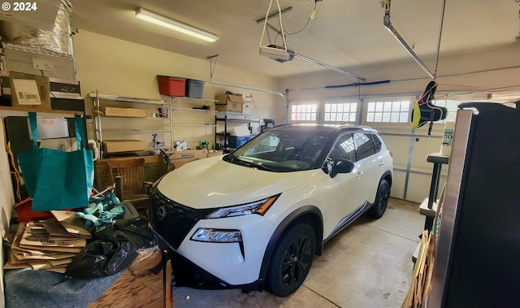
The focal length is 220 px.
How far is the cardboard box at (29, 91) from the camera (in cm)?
107.6
